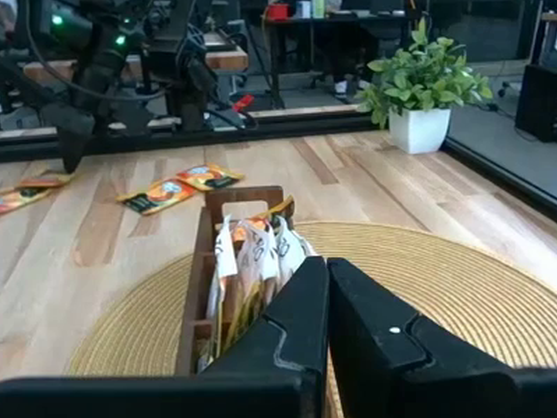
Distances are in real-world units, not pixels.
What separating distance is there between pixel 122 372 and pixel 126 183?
13.80 inches

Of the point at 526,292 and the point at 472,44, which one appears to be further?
the point at 472,44

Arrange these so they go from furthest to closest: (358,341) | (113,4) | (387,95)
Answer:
(387,95) > (113,4) > (358,341)

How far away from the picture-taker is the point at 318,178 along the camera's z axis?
598mm

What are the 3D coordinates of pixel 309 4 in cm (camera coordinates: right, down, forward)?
(22.1, -146.2, 323.2)

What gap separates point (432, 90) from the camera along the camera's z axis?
1.983ft

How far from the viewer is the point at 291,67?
3.618 meters

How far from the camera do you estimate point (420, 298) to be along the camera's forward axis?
1.165 feet

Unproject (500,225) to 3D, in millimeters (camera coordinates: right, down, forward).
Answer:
(230, 17, 462)

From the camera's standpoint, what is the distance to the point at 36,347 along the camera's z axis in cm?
32.6

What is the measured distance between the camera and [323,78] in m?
3.665

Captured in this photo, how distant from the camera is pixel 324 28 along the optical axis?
137.57 inches

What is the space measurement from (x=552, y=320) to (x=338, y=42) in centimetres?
352.0

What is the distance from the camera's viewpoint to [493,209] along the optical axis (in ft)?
1.629

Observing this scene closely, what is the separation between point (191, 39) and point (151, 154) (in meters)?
0.183

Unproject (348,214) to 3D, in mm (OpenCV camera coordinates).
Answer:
(77, 6, 499)

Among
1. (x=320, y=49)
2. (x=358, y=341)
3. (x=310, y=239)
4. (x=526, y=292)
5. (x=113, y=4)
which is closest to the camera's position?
(x=358, y=341)

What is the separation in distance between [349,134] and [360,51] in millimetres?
3053

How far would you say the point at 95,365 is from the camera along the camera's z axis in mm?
307

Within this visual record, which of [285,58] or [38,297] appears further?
[285,58]

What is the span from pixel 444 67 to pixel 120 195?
0.458 m

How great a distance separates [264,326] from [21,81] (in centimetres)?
67.7

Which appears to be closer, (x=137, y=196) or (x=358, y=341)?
(x=358, y=341)
